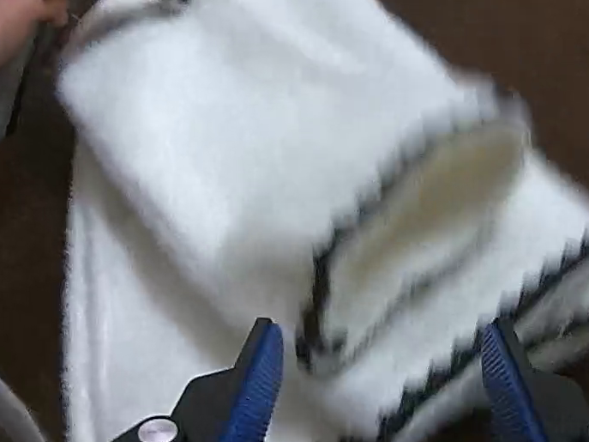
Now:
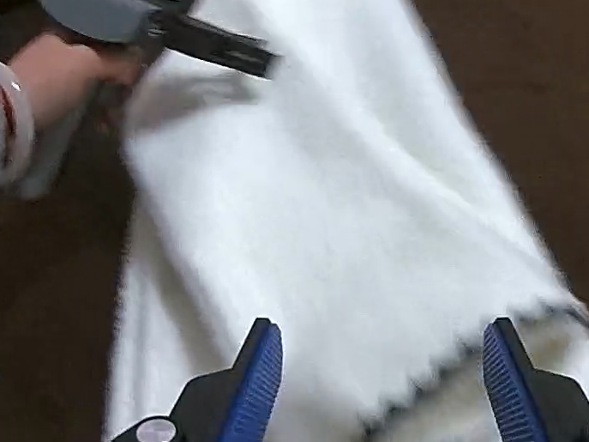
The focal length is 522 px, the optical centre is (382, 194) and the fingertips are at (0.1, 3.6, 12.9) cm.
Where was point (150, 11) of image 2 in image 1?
out of view
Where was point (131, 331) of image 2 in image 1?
[80, 266]
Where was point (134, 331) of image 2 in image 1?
[83, 265]
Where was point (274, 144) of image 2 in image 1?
[209, 61]
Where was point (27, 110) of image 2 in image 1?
out of view
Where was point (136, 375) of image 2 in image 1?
[89, 307]
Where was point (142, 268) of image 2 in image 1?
[86, 200]
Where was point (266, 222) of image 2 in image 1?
[203, 124]
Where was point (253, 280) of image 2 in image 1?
[197, 179]
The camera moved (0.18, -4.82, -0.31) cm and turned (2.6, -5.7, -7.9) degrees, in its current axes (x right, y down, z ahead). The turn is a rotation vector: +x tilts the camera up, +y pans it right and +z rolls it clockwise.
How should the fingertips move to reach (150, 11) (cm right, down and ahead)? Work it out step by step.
In image 1: out of view, so can't triangulate
Depth ≈ 24.1 cm
Right of the camera ≈ -12.1 cm
Down from the camera ≈ -9.5 cm
From the fingertips = (right, down, depth) - fingertips = (-12.1, -9.5, 24.1) - (0.1, 3.6, 12.9) = (-12.2, -13.1, 11.2) cm
Between the fingers? no
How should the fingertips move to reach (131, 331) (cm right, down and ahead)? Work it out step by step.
In image 1: (80, 266)
Lens distortion: too large to triangulate
Depth ≈ 26.7 cm
Right of the camera ≈ -14.4 cm
Down from the camera ≈ 7.9 cm
From the fingertips = (right, down, depth) - fingertips = (-14.4, 7.9, 26.7) - (0.1, 3.6, 12.9) = (-14.5, 4.3, 13.8) cm
Between the fingers? no
